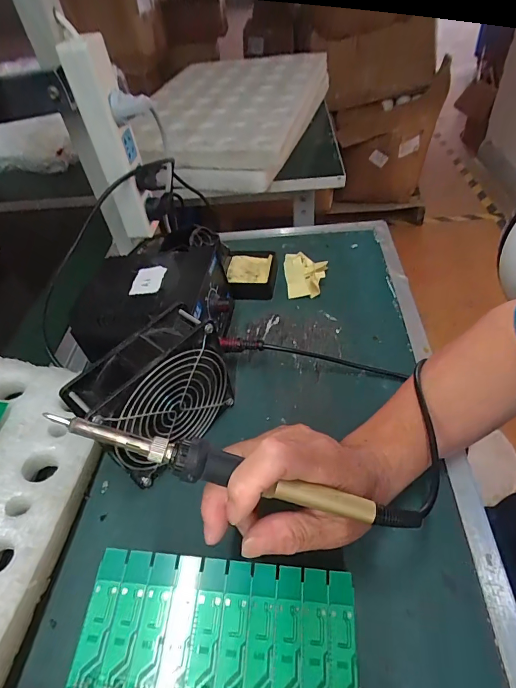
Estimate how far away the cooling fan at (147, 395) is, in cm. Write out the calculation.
Opposite edges: (97, 423), (211, 321)
Physical size ≈ 13.0 cm
Size in the image = √((211 - 97)² + (423 - 321)²) = 153 px
Focal length ≈ 390 px
Distance from the camera = focal length · physical size / size in the image = 390 · 13.0 / 153 = 33.1 cm
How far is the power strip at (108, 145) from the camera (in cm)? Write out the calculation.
Opposite edges: (77, 34), (151, 235)
Physical size ≈ 26.6 cm
Size in the image = √((151 - 77)² + (235 - 34)²) = 214 px
Distance from the camera = focal length · physical size / size in the image = 390 · 26.6 / 214 = 48.5 cm
